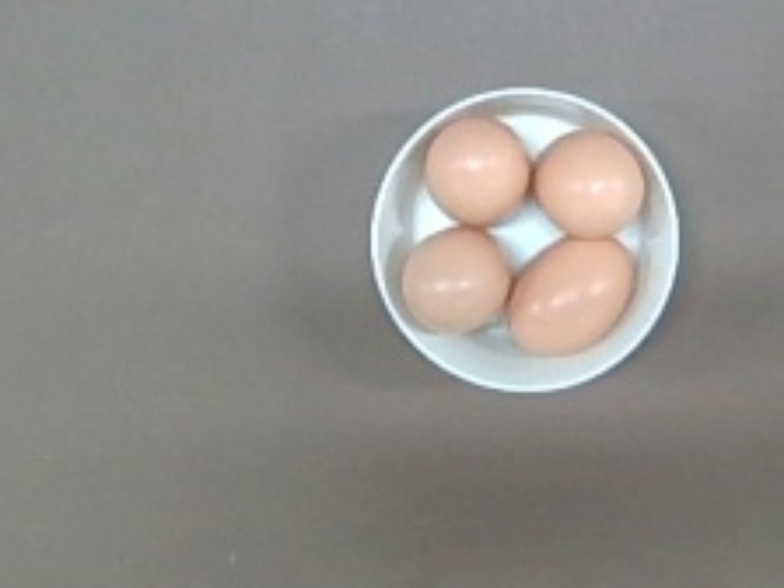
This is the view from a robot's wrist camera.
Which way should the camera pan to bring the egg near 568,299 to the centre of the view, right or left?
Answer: Right.
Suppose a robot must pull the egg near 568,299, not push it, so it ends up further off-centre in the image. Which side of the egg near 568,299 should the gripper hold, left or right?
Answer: Right.
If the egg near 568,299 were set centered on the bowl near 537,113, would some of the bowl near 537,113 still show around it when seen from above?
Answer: Yes.
